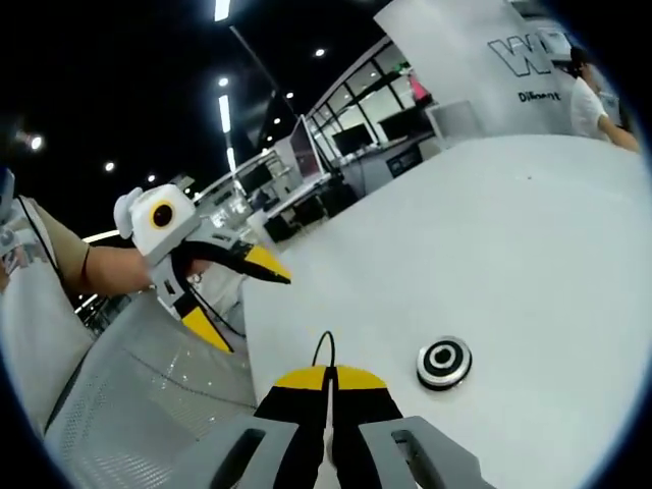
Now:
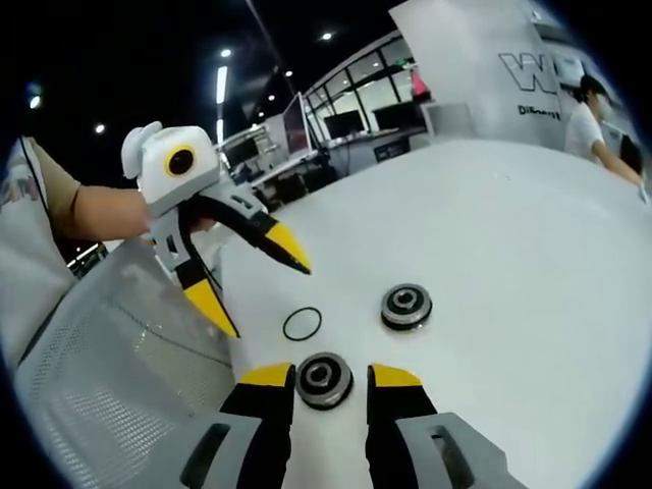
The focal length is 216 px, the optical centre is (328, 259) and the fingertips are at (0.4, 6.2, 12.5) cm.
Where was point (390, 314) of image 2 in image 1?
[428, 376]
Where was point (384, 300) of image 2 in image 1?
[418, 358]
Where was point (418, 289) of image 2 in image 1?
[455, 343]
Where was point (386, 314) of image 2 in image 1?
[423, 376]
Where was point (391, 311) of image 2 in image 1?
[429, 373]
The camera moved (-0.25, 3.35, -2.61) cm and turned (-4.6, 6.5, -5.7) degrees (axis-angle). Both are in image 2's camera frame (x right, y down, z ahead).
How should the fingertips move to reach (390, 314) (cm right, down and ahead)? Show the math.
Same point in image 1: (428, 376)
Lens distortion: too large to triangulate
Estimated depth ≈ 16.2 cm
Right of the camera ≈ 4.9 cm
Down from the camera ≈ 4.4 cm
Offset = (right, down, depth) - fingertips = (4.9, 4.4, 16.2) - (0.4, 6.2, 12.5) = (4.5, -1.8, 3.7) cm
Between the fingers? no
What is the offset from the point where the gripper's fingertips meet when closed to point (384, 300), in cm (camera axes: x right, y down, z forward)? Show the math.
Same point in image 1: (418, 358)
Lens distortion: too large to triangulate
Estimated depth ≈ 17.7 cm
Right of the camera ≈ 4.8 cm
Down from the camera ≈ 3.5 cm
Offset = (right, down, depth) - fingertips = (4.8, 3.5, 17.7) - (0.4, 6.2, 12.5) = (4.4, -2.7, 5.2) cm
Between the fingers? no
